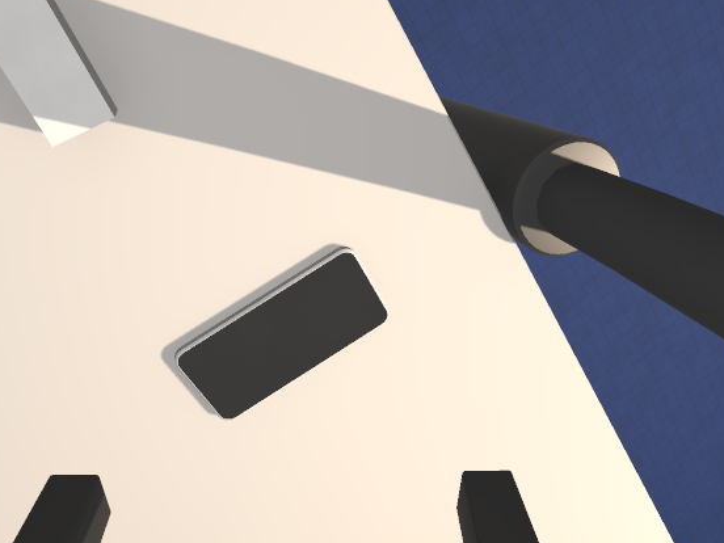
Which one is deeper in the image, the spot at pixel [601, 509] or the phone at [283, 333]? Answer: The spot at pixel [601, 509]
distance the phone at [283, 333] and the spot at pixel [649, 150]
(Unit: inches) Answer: 55.8 inches
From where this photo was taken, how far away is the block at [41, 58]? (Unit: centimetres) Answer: 30.3 centimetres
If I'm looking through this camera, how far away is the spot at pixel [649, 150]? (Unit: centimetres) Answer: 156.0 centimetres
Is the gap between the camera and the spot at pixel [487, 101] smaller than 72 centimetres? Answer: No
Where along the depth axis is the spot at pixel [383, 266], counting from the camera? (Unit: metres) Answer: 0.444 metres
